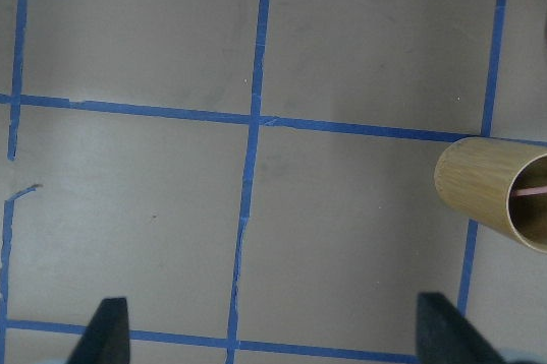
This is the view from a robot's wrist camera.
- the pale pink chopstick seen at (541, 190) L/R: right
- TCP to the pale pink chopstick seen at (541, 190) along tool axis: 24.2 centimeters
